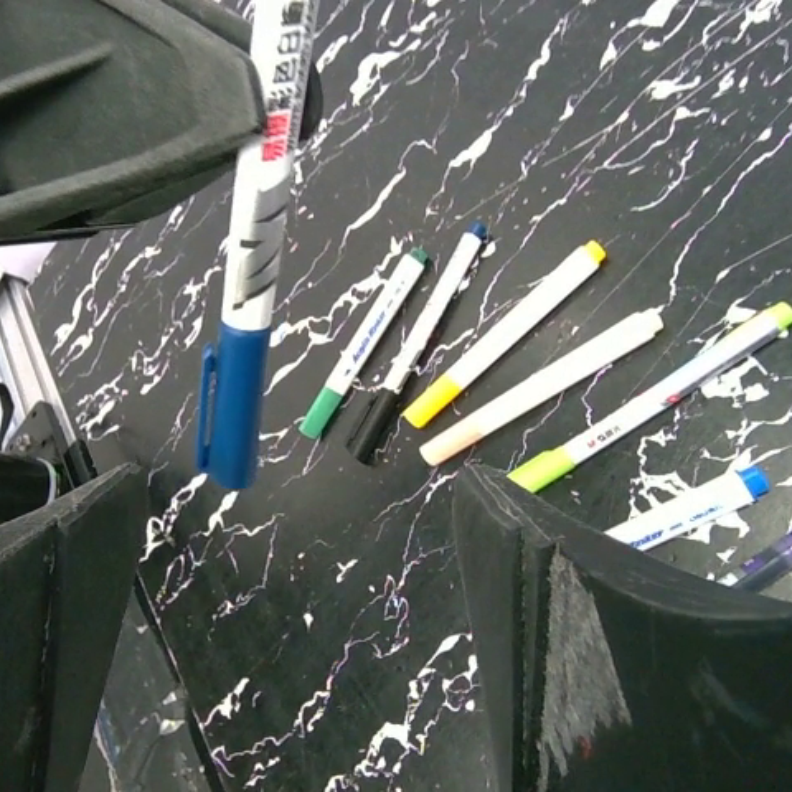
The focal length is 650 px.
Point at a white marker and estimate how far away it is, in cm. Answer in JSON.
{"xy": [639, 329], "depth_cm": 27.6}
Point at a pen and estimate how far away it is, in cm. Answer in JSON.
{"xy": [284, 25], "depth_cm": 10.4}
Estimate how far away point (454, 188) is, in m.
0.369
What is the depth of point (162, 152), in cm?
11.7
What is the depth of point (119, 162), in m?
0.123
